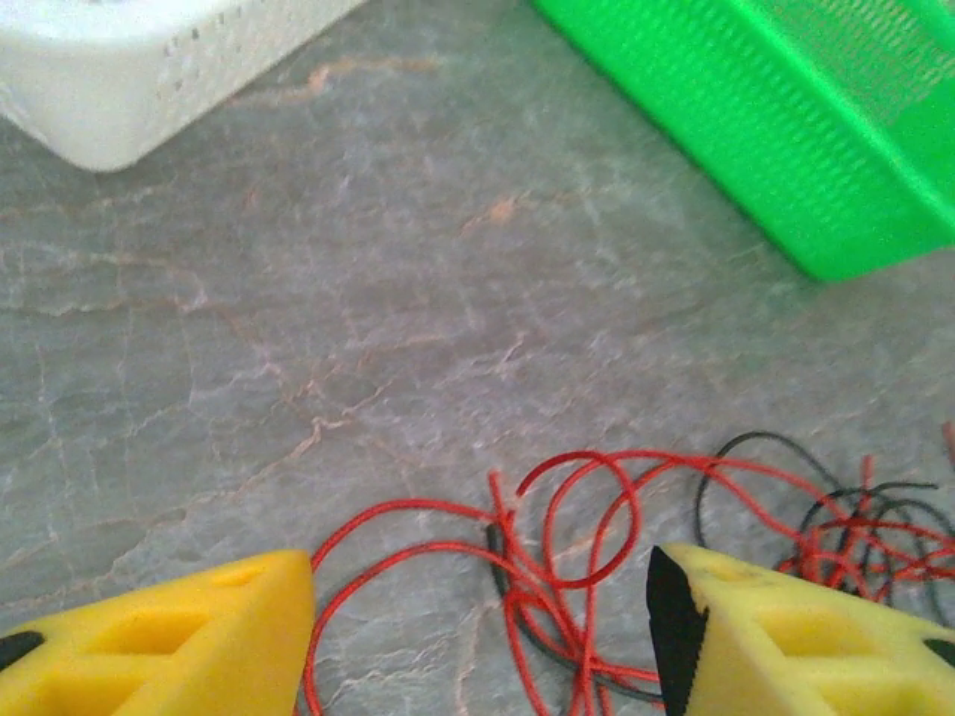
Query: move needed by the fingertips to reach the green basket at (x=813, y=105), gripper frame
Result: Right 0.176 m; up 0.059 m; forward 0.269 m
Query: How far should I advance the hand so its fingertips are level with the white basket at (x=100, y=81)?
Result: Approximately 0.114 m
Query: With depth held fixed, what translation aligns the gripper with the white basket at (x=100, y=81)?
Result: Left 0.109 m; up 0.071 m
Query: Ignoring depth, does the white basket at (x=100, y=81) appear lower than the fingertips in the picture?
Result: No
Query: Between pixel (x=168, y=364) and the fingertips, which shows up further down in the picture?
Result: The fingertips
